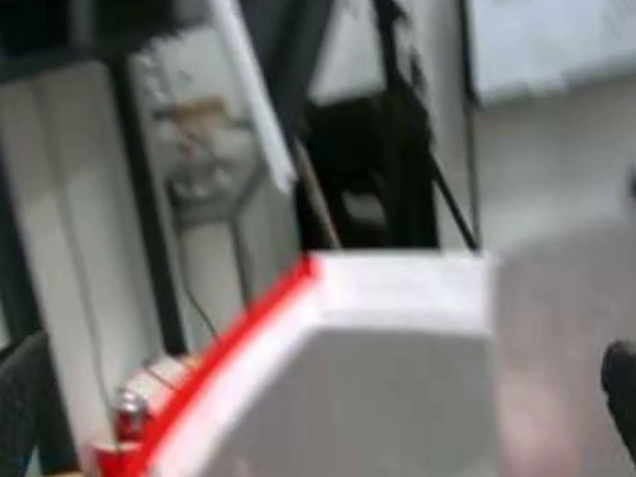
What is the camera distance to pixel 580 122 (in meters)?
2.495

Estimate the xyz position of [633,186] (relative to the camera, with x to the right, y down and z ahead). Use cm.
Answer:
(115.5, -13.3, 255.8)

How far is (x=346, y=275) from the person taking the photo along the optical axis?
1.230 feet

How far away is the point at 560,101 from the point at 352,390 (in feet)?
7.551

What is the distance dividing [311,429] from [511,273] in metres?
0.123

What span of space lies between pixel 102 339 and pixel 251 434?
87.4cm

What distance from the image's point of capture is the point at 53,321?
0.954 m

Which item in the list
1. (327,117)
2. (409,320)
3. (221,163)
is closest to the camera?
(409,320)

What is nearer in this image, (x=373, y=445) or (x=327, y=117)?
(x=373, y=445)

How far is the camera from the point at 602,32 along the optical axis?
7.264ft

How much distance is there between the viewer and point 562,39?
2219 millimetres

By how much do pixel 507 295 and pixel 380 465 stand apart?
10.2cm

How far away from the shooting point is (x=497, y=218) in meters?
2.603

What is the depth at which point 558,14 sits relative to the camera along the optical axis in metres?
2.200

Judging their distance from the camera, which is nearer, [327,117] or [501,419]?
[501,419]

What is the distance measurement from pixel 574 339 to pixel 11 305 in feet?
2.321

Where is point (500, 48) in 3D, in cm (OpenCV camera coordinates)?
(57.7, -44.7, 223.2)

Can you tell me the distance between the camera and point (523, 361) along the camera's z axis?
366 mm

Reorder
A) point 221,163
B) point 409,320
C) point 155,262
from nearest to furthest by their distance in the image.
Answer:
point 409,320, point 155,262, point 221,163

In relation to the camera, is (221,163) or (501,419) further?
(221,163)

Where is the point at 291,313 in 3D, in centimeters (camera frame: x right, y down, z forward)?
(-1.5, 3.1, 35.9)

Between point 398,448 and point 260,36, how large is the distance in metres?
0.842

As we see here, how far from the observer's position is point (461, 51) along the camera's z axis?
2.298 metres
